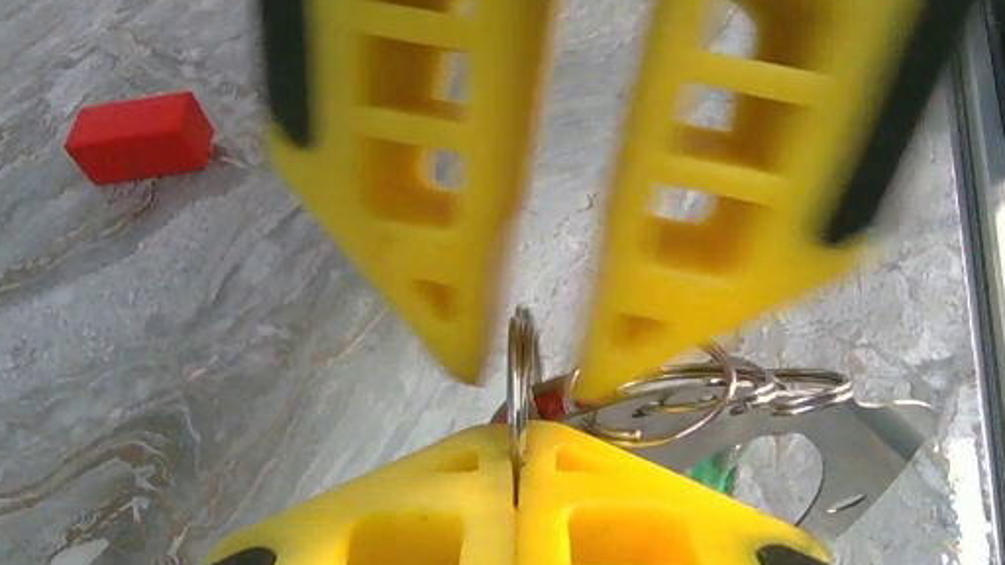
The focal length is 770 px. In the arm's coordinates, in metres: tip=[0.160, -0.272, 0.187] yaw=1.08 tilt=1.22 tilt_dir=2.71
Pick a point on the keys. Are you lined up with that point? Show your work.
Keys: pixel (548, 401)
Going straight down, the gripper lands: below the picture
Gap right in the picture ≈ 0.004 m
Gap up in the picture ≈ 0.009 m
Picture right, in the arm's axes = (cos(yaw), sin(yaw)) = (cos(1.08), sin(1.08)) = (0.471, 0.882)
Picture up, in the arm's axes = (-sin(yaw), cos(yaw)) = (-0.882, 0.471)
Move = gap right × picture right + gap up × picture up = 0.004 × (0.471, 0.882) + 0.009 × (-0.882, 0.471) = (-0.006, 0.008) m
New position = tip + move = (0.160, -0.272) + (-0.006, 0.008) = (0.154, -0.264) m
Distance to move = √((-0.006)² + 0.008²) = 0.010 m
Lined up (within 0.02 m)? 0.010 < 0.02, so yes
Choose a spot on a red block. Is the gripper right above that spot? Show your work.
Red block: pixel (140, 136)
Going straight down, the gripper lands: below the picture
Gap right in the picture ≈ -0.203 m
Gap up in the picture ≈ 0.231 m
Picture right, in the arm's axes = (cos(yaw), sin(yaw)) = (cos(1.08), sin(1.08)) = (0.471, 0.882)
Picture up, in the arm's axes = (-sin(yaw), cos(yaw)) = (-0.882, 0.471)
Move = gap right × picture right + gap up × picture up = -0.203 × (0.471, 0.882) + 0.231 × (-0.882, 0.471) = (-0.299, -0.070) m
New position = tip + move = (0.160, -0.272) + (-0.299, -0.070) = (-0.139, -0.342) m
Distance to move = √((-0.299)² + (-0.070)²) = 0.307 m
Lined up (within 0.02 m)? 0.307 ≥ 0.02, so no
